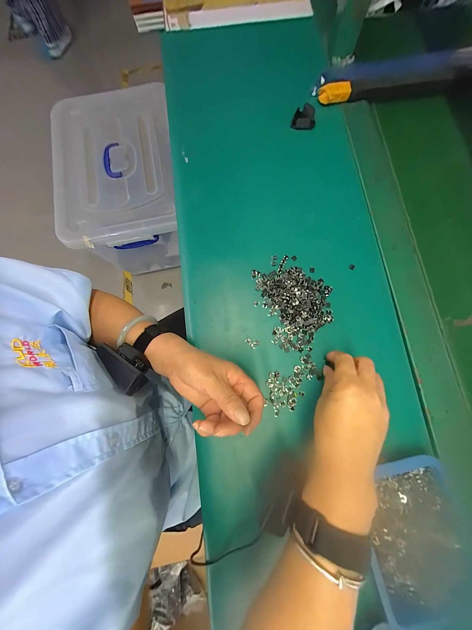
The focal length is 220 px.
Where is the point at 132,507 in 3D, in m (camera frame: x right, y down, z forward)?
(-0.103, 0.191, 0.215)

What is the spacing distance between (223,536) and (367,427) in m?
0.224

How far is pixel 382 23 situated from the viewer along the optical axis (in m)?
0.464

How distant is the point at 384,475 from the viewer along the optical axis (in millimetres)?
257

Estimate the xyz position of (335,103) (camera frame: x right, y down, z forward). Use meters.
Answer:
(0.175, -0.372, 0.385)

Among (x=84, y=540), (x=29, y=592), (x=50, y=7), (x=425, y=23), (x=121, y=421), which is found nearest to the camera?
(x=29, y=592)

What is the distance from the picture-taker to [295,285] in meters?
0.310

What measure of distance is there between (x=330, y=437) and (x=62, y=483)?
0.230 m

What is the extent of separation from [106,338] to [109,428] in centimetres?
11.8

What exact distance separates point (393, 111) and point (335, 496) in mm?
619

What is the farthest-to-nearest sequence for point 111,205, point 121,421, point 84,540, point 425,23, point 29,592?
1. point 111,205
2. point 425,23
3. point 121,421
4. point 84,540
5. point 29,592

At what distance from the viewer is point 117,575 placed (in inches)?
7.04

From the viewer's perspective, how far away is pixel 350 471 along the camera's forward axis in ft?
0.643

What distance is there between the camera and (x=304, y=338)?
30.5 centimetres

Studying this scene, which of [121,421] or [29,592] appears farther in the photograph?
[121,421]

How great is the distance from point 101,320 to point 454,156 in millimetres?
717

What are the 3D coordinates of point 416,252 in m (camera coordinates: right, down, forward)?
(0.270, -0.094, 0.326)

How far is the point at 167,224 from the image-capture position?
74.3 cm

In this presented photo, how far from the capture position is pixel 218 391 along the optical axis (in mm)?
235

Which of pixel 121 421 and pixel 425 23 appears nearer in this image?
pixel 121 421

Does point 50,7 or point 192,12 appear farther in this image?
point 50,7

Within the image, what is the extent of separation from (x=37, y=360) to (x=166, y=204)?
69.4cm

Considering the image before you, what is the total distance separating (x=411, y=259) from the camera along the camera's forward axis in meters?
0.325
